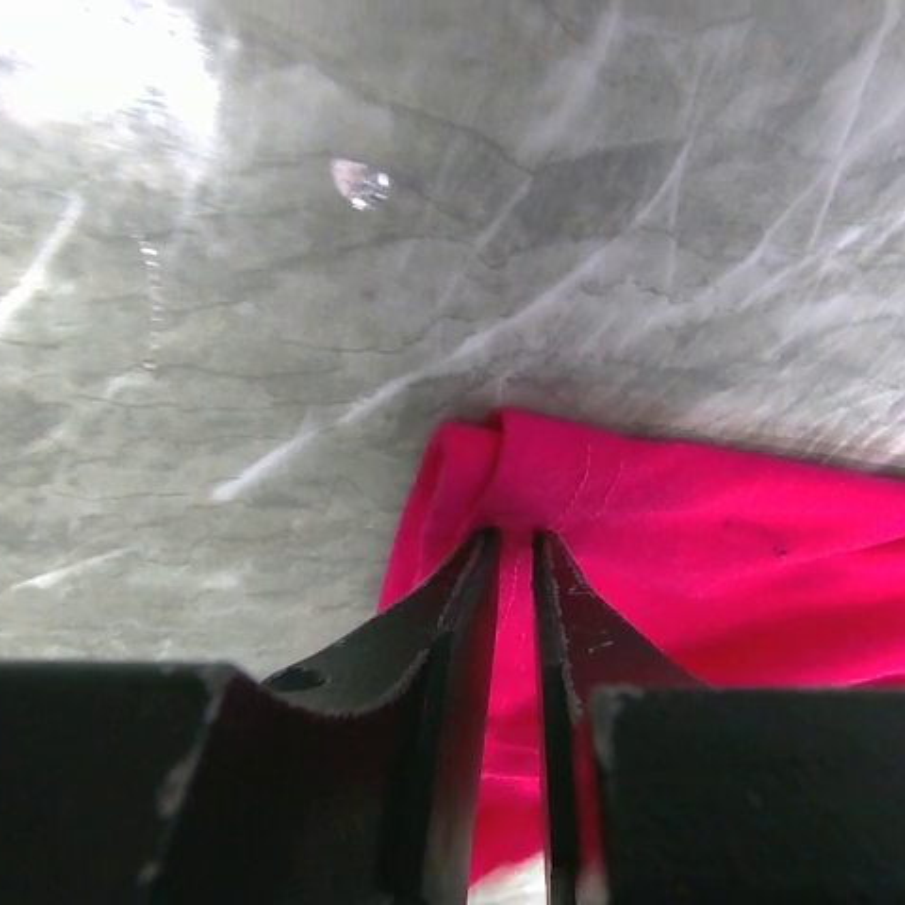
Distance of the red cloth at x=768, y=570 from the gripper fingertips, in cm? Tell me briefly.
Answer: 6.3 cm.
